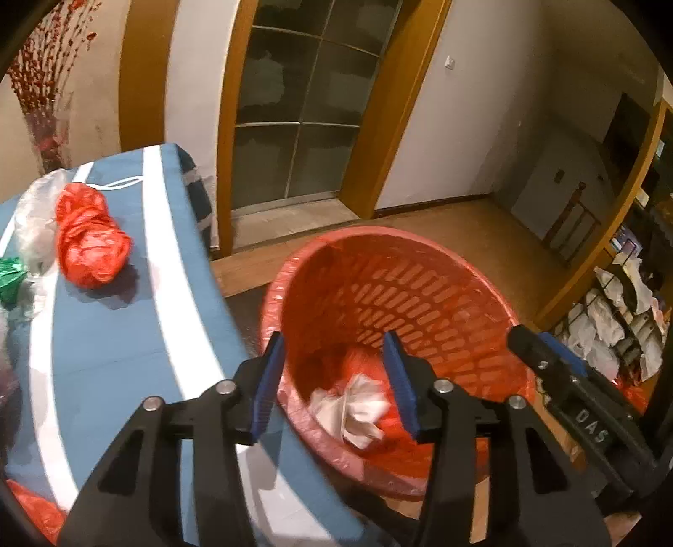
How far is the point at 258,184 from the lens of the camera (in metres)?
1.359

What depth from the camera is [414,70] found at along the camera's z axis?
101.2 cm

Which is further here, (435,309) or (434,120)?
(434,120)

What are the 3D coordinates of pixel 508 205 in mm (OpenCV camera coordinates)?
(2767, -1103, 3344)

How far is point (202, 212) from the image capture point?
515 mm

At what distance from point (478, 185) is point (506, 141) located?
2.344ft

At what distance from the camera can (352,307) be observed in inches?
14.34

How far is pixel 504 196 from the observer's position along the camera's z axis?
323.4cm

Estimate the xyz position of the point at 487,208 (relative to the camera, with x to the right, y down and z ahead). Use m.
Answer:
(1.961, -0.852, 2.834)

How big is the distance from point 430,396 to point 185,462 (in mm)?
125

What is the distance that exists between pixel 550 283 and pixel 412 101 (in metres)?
2.329

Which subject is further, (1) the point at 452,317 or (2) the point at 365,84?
(2) the point at 365,84

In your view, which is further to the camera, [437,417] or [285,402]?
[285,402]

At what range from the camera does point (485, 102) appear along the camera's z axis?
1529mm

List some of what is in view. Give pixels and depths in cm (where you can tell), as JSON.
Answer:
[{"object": "clear bag", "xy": [36, 219]}, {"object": "red bag", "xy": [91, 240]}, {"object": "red slotted trash basket", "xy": [404, 269], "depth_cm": 32.8}]

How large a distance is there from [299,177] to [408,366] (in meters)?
1.575

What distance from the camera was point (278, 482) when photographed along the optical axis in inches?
3.91

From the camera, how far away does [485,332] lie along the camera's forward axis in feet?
0.920
